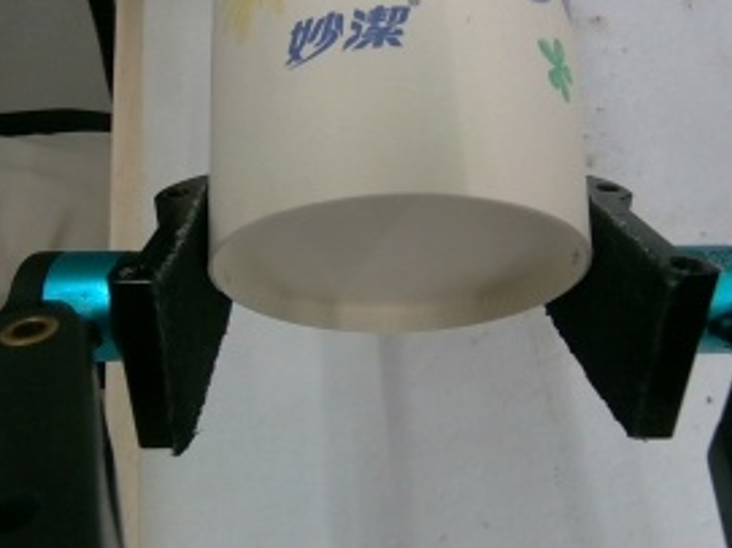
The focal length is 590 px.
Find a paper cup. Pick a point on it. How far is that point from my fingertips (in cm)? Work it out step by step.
Where the fingertips would meet: at (385, 282), depth ≈ 11.2 cm
Paper cup: at (398, 187), depth ≈ 6.1 cm
Forward = object depth - fingertip depth = 6.1 - 11.2 = -5.1 cm
Right of the fingertips ≈ -0.3 cm
Down from the fingertips ≈ -1.3 cm
Total distance = sqrt(forward^2 + right^2 + down^2) = sqrt((-5.1)^2 + (-0.3)^2 + (-1.3)^2) = 5.3 cm
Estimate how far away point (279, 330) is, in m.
0.215
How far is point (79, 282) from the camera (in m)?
0.072
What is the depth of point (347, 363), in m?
0.210
